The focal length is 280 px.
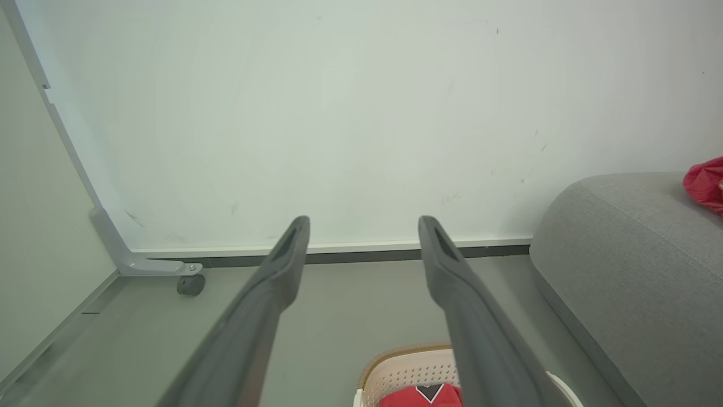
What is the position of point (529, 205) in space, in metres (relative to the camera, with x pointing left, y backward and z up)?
(-0.464, -0.758, 0.023)

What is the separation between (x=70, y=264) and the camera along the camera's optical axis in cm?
54.5

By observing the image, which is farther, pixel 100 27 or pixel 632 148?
pixel 632 148

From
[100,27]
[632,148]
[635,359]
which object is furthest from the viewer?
[632,148]

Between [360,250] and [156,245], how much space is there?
573 millimetres

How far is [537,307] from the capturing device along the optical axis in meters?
0.686

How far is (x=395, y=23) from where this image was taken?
52.6 centimetres

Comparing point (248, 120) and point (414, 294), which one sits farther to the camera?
point (414, 294)

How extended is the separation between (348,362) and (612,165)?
843 mm

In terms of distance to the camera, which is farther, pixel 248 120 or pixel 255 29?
pixel 248 120

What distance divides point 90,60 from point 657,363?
1144 millimetres

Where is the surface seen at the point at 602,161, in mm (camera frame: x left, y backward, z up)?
(-635, -706, 139)

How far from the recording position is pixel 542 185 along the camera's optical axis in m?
0.730

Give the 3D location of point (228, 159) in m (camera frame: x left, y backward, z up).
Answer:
(0.320, -0.637, 0.128)

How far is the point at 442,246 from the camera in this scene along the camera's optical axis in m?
0.097

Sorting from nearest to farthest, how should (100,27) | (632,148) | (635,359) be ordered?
(635,359) < (100,27) < (632,148)

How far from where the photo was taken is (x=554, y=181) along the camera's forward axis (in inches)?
28.58

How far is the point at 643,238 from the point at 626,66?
1.417 ft

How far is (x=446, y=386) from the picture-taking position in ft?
1.544

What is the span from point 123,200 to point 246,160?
349 mm

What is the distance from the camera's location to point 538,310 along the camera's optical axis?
67.7 cm

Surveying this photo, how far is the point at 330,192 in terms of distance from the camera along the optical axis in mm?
698

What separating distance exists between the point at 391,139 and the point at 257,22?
35.7 centimetres
